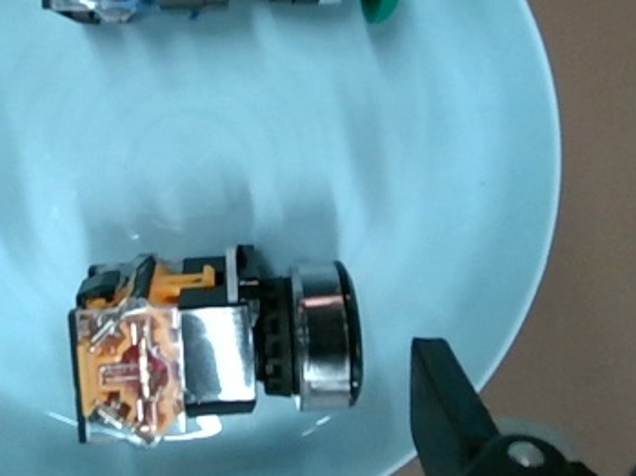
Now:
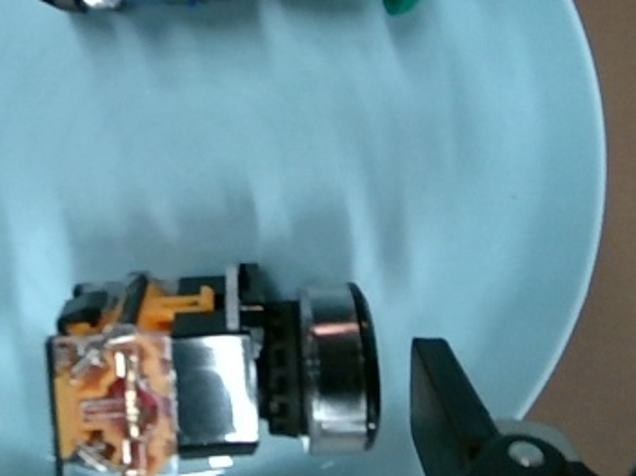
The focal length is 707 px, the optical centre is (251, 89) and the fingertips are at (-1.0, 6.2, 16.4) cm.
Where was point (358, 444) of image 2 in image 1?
[344, 401]
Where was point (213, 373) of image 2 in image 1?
[215, 340]
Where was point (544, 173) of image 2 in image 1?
[508, 162]
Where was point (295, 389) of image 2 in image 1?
[287, 354]
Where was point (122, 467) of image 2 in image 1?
[136, 424]
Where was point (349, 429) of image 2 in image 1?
[335, 388]
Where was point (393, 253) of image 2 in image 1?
[375, 234]
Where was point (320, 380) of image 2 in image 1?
[310, 346]
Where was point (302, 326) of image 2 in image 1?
[293, 298]
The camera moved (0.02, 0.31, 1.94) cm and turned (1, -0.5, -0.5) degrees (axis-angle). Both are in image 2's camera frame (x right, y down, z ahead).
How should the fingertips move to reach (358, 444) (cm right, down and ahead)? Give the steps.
Match in image 1: (344, 401)
Lens distortion: small
Corrected for the turn = (344, 401) rotated by (-1, 0.5, 0.5) degrees = (348, 417)
Disparity in y = 417 - 444 = -27 px
Pixels from centre = 417 - 89 = 328 px
Depth = (focal length · move down - pixels from centre · move ahead) / disparity = (707 · 0.31 - 328 · 1.94) / (-27) = (219.17 - 636.32) / (-27) = -417.15 / (-27) = 15.4 cm
Right of the camera = (x - centre x) · depth / focal length = (358 - 251) · 15.4 / 707 = 2.3 cm
Down from the camera = (y - centre y) · depth / focal length = (444 - 89) · 15.4 / 707 = 7.7 cm
From the fingertips = (right, down, depth) - fingertips = (2.3, 7.7, 15.4) - (-1.0, 6.2, 16.4) = (3.3, 1.5, -1.0) cm
Between the fingers? maybe
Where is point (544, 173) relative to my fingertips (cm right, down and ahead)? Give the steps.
Match in image 1: (508, 162)
Lens distortion: small
Corrected for the turn = (508, 162) rotated by (-1, 0.5, 0.5) degrees = (515, 177)
Disparity in x = 515 - 544 = -29 px
Pixels from centre = 515 - 251 = 264 px
Depth = (focal length · move right - pixels from centre · move ahead) / disparity = (707 · 0.02 - 264 · 1.94) / (-29) = (14.14 - 512.16) / (-29) = -498.02 / (-29) = 17.2 cm
Right of the camera = (x - centre x) · depth / focal length = (544 - 251) · 17.2 / 707 = 7.1 cm
Down from the camera = (y - centre y) · depth / focal length = (173 - 89) · 17.2 / 707 = 2.0 cm
From the fingertips = (right, down, depth) - fingertips = (7.1, 2.0, 17.2) - (-1.0, 6.2, 16.4) = (8.1, -4.2, 0.8) cm
Between the fingers? no
